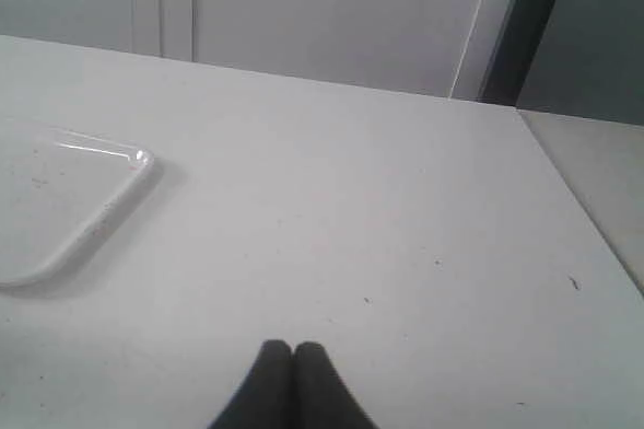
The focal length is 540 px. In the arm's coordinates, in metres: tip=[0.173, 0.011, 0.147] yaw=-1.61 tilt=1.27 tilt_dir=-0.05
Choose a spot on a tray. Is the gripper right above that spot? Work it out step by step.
Tray: at (33, 209)
Where the gripper would land: below the picture
Gap right in the picture ≈ -0.181 m
Gap up in the picture ≈ 0.259 m
Picture right, in the arm's axes = (cos(yaw), sin(yaw)) = (cos(-1.61), sin(-1.61)) = (-0.039, -0.999)
Picture up, in the arm's axes = (-sin(yaw), cos(yaw)) = (0.999, -0.039)
Move = gap right × picture right + gap up × picture up = -0.181 × (-0.039, -0.999) + 0.259 × (0.999, -0.039) = (0.266, 0.171) m
New position = tip + move = (0.173, 0.011) + (0.266, 0.171) = (0.439, 0.182) m
Length of the move = √(0.266² + 0.171²) = 0.316 m
Lined up (within 0.02 m)? 0.316 ≥ 0.02, so no
